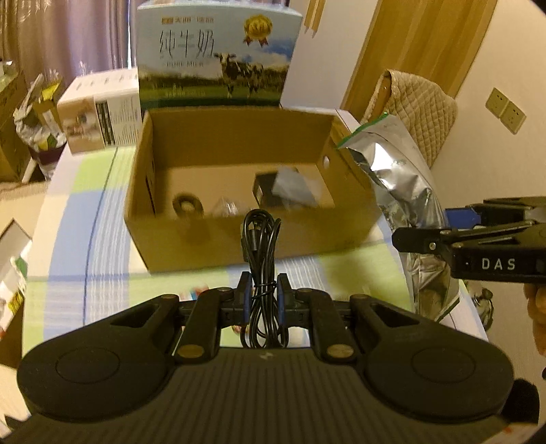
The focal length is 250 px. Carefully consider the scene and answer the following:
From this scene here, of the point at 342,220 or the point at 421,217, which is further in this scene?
the point at 342,220

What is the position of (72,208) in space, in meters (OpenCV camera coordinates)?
(-0.345, -0.015, 0.360)

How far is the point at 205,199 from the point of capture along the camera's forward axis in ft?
1.395

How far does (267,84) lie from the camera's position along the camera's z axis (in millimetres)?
433

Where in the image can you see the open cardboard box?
[238,246]

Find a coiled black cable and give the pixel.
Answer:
[260,239]

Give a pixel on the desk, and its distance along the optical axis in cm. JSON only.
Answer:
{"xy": [78, 239], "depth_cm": 33.2}

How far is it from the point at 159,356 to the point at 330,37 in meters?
0.977

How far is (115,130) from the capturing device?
1.409 ft

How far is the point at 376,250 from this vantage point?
0.428 metres

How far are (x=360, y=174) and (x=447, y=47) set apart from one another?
709 millimetres

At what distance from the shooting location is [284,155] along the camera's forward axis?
0.498 meters

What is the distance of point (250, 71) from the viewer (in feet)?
1.326

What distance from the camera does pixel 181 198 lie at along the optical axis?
0.407 meters

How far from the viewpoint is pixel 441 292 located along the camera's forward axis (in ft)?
0.541

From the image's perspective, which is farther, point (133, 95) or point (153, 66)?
point (133, 95)

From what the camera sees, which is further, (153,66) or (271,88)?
(271,88)

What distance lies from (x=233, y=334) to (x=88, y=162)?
0.437m

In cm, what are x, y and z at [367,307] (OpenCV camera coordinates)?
(3.7, 3.3, 8.4)

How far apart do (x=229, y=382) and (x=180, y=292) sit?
12.04 inches
